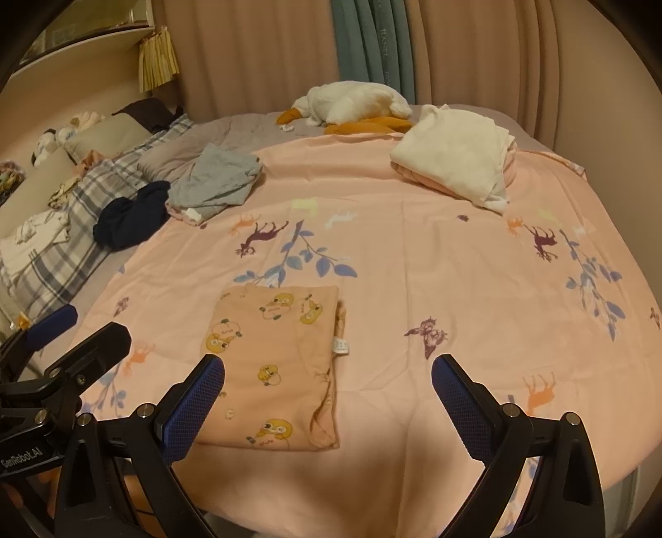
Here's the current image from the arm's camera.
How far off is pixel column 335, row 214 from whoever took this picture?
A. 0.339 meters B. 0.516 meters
B

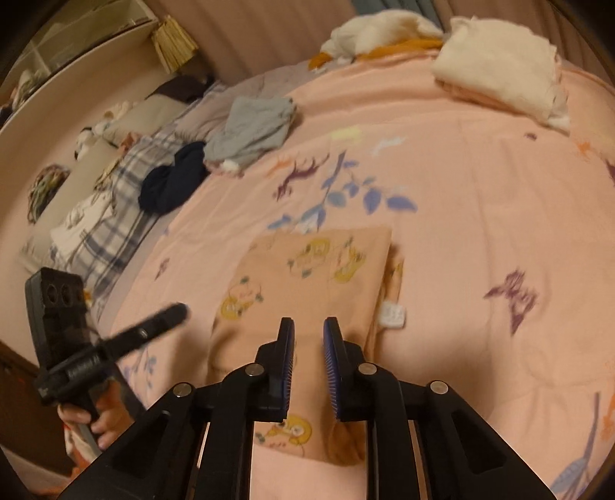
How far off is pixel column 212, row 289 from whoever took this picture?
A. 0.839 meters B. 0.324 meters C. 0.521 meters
B

